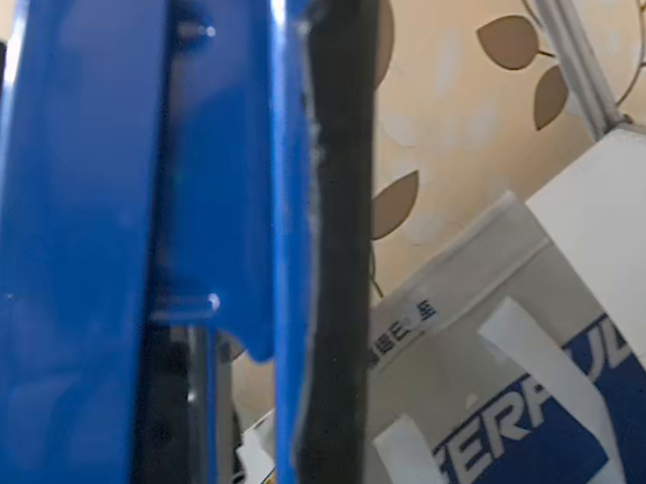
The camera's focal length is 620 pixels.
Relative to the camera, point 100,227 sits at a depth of 3 in.
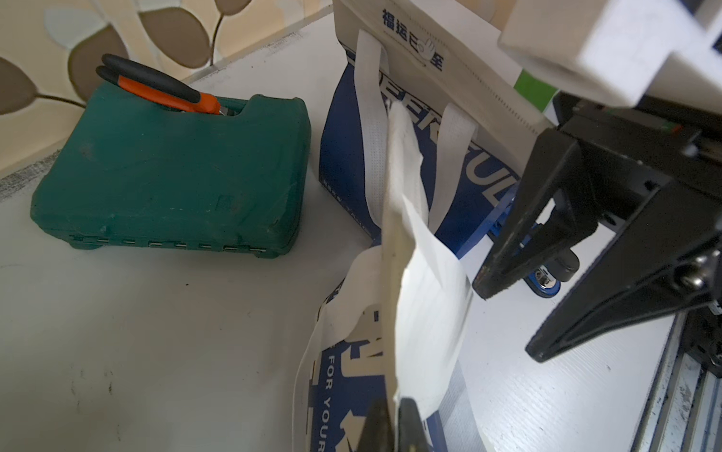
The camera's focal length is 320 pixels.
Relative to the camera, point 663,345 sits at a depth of 14 in.
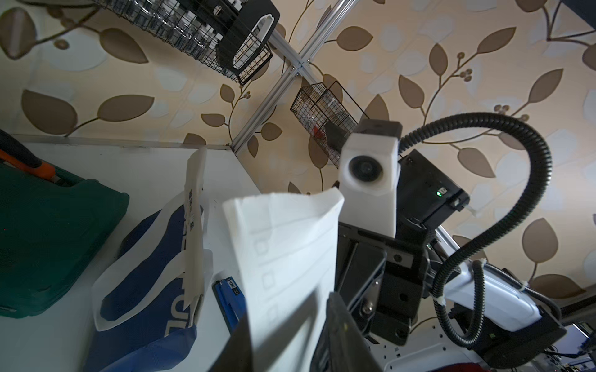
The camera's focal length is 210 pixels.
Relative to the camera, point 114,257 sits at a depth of 14 in.
